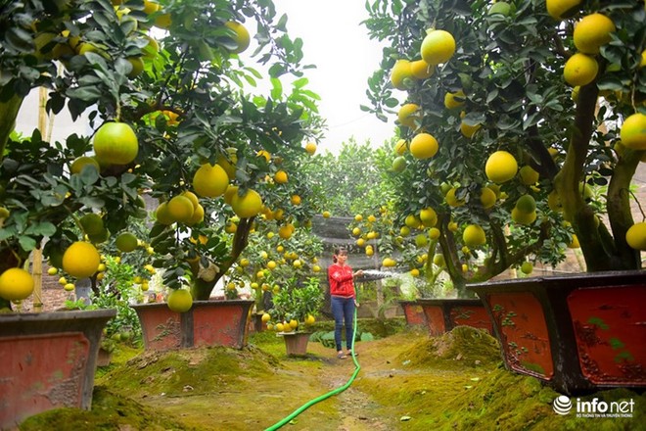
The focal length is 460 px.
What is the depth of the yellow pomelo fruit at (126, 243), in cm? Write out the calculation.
Edges: (114, 242), (138, 242)
Physical span: about 9.4 cm
Apparent span = 138 - 114 = 24 px
Depth = focal length * physical span / apparent span = 460 * 9.4 / 24 = 180.2 cm
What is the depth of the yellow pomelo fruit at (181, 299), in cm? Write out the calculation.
Edges: (167, 300), (193, 300)
Physical span: about 13.3 cm
Apparent span = 193 - 167 = 26 px
Depth = focal length * physical span / apparent span = 460 * 13.3 / 26 = 235.3 cm
